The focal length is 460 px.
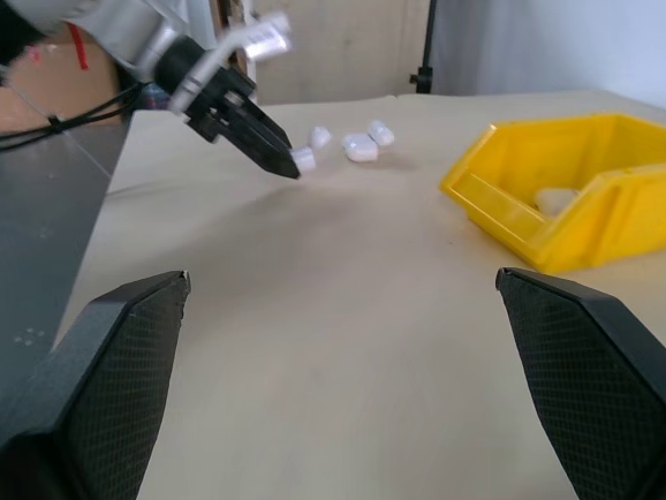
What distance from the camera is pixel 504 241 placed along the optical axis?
346mm

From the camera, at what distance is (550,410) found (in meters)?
0.081

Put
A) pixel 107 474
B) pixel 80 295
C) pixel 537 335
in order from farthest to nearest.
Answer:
1. pixel 80 295
2. pixel 537 335
3. pixel 107 474

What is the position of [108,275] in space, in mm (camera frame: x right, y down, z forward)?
(-158, 18, 317)

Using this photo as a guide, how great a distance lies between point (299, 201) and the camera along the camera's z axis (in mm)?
415

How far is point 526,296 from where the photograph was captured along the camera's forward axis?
0.092 metres

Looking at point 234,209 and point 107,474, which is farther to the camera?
point 234,209

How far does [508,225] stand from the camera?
327 mm

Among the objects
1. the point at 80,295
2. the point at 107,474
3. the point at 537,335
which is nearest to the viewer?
the point at 107,474

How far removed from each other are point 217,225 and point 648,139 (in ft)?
1.226

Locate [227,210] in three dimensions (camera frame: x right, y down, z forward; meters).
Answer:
(-0.092, -0.035, 0.397)

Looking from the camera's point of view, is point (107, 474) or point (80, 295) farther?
point (80, 295)

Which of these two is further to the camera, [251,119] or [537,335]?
[251,119]

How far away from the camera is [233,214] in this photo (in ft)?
1.282

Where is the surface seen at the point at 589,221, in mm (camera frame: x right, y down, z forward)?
(164, -18, 293)

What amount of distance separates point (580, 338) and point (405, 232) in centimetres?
29.9

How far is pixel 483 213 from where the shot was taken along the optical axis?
1.133 ft

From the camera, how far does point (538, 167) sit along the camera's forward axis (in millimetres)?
404

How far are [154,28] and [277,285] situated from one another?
220mm

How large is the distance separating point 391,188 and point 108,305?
387 mm

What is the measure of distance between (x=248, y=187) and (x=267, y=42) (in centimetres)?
13.9

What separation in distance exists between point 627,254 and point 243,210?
0.301 m

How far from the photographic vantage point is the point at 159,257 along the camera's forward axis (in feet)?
1.095
